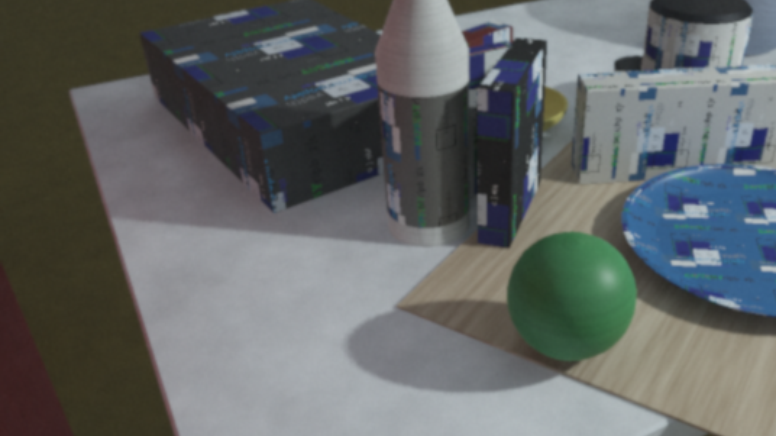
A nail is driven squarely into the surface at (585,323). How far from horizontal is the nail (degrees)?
14
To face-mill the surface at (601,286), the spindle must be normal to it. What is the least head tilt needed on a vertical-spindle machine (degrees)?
47
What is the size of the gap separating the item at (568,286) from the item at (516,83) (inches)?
2
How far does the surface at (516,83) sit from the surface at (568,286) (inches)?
5
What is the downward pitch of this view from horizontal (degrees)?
33
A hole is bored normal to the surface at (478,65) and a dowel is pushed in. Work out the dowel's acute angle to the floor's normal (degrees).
90
